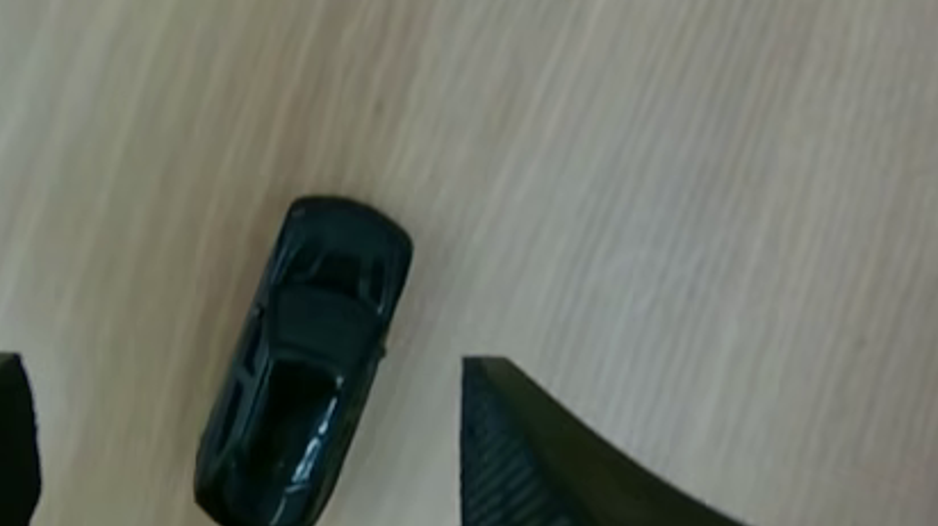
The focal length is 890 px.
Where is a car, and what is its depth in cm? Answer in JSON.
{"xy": [301, 365], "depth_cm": 16.9}
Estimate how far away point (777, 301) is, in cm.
19.9
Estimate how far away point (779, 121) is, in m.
0.198
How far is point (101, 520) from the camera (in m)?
0.187
